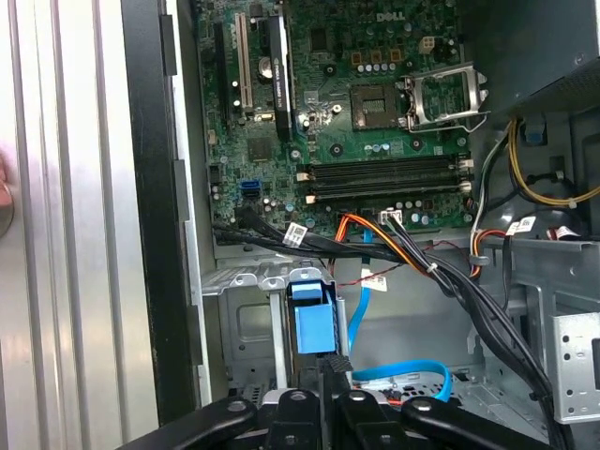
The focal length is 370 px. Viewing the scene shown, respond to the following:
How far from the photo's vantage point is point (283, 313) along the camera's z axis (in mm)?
213

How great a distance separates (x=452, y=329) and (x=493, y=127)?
0.203 meters

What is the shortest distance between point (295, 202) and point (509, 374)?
0.797 ft

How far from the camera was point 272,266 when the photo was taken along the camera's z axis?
0.259m

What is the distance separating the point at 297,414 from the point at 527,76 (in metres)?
0.290

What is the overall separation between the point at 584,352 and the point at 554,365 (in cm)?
1.7

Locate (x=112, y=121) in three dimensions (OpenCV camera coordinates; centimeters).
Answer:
(-18.5, -10.7, 36.7)

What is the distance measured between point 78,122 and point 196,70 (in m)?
0.135

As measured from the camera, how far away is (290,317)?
0.701 feet

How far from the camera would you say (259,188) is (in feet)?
1.137

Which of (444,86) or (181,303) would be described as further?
(444,86)

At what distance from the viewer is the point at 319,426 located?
0.318 ft

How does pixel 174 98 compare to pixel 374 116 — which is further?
pixel 374 116

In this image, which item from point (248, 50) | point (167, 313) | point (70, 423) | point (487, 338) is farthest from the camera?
point (70, 423)

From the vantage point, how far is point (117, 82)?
36.7 cm

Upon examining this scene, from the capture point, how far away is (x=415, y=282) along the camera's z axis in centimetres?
37.3

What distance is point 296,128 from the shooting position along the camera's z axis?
1.140 ft

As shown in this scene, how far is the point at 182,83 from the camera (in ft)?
0.643

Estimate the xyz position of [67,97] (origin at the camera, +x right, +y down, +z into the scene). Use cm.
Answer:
(-23.0, -13.2, 36.6)

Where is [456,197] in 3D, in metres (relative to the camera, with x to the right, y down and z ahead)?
(0.151, -0.030, 0.353)

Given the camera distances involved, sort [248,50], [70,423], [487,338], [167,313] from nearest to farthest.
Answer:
[167,313]
[487,338]
[248,50]
[70,423]

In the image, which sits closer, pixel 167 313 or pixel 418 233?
pixel 167 313

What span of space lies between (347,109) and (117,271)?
27.5 centimetres
